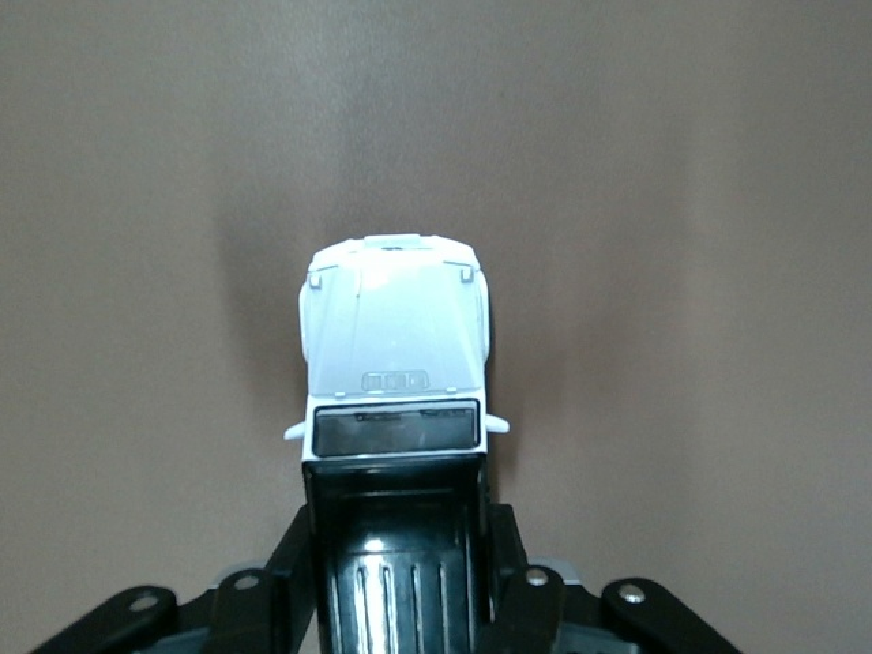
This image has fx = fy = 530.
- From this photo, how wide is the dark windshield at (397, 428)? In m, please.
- 0.012 m wide.
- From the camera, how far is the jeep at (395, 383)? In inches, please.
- Around 5.2 in.
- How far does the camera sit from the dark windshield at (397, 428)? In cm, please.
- Roughly 12.7 cm.
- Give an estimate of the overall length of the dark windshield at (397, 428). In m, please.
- Approximately 0.040 m.
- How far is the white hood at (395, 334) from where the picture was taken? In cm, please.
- The depth is 13.3 cm.
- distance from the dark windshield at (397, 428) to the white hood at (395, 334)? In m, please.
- Looks like 0.023 m.
